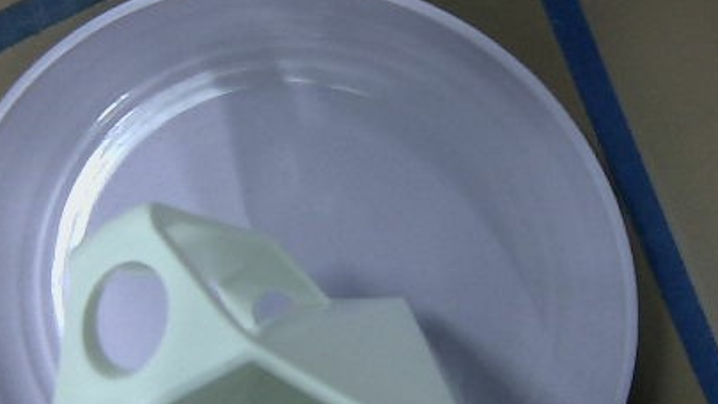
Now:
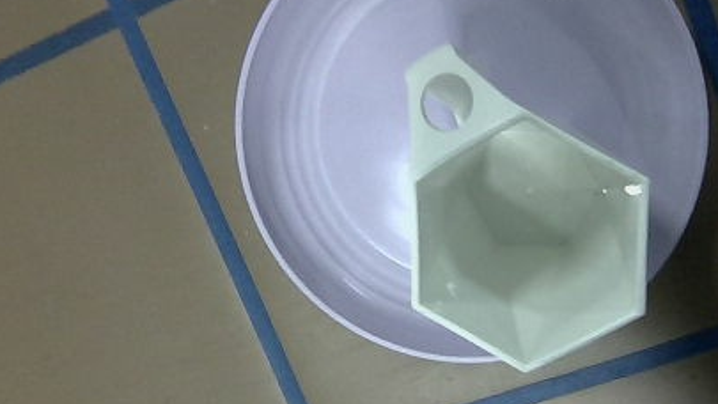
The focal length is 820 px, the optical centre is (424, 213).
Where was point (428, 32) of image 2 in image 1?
[226, 173]
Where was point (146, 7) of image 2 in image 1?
out of view
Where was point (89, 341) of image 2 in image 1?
out of view
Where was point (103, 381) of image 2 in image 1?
out of view
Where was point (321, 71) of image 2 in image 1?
[74, 231]
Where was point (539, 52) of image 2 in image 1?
[392, 192]
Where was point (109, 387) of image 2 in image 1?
out of view
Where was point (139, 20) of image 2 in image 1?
out of view
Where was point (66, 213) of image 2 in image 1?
out of view
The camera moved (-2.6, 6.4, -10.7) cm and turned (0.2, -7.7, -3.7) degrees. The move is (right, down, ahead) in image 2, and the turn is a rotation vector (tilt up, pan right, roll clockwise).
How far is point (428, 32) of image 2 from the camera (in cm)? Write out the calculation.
Match in image 1: (226, 173)
Lens distortion: small
With the camera's turn undone = (226, 173) rotated by (-0.2, 7.7, 3.7) degrees = (342, 168)
Parallax in y = 168 - 32 = 136 px
Pixels from centre = 168 - 213 = -45 px
Depth = (focal length * move down - pixels from centre * move ahead) / parallax = (820 * 6.4 - (-45) * (-10.7)) / 136 = (5248 - 481.5) / 136 = 4766.5 / 136 = 35.0 cm
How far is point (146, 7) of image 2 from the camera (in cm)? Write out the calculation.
Match in image 1: out of view, so can't triangulate
Depth ≈ 37.9 cm
